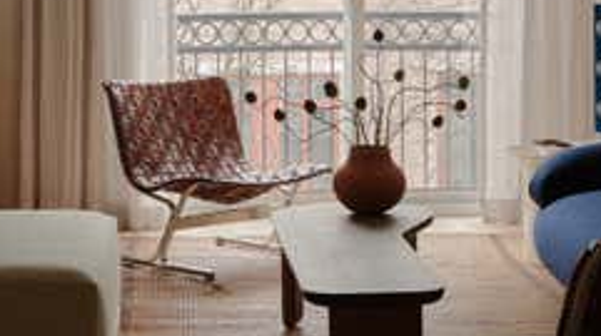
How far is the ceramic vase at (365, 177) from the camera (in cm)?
507.0
